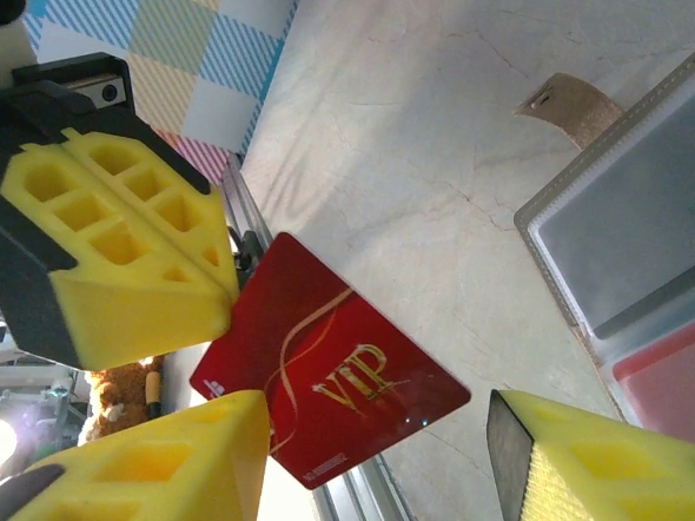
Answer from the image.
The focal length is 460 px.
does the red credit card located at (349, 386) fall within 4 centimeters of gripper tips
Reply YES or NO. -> YES
